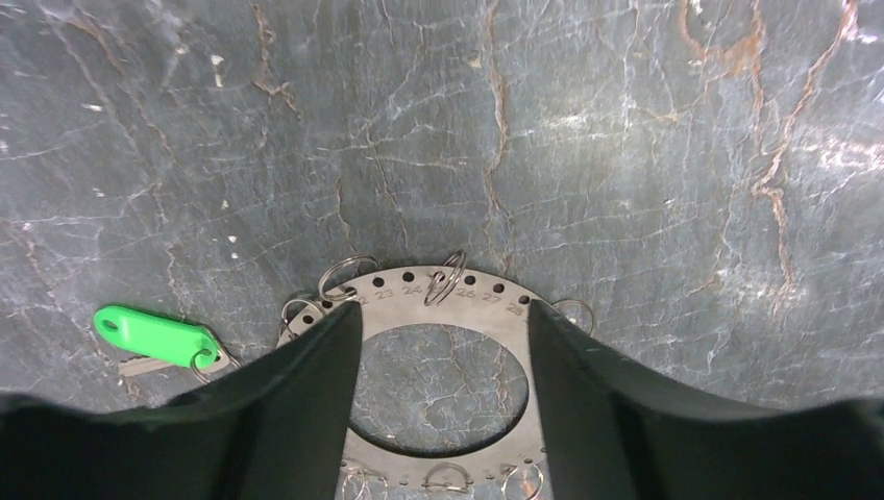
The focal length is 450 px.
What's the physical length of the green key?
4.9 cm
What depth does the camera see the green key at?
18.1 cm
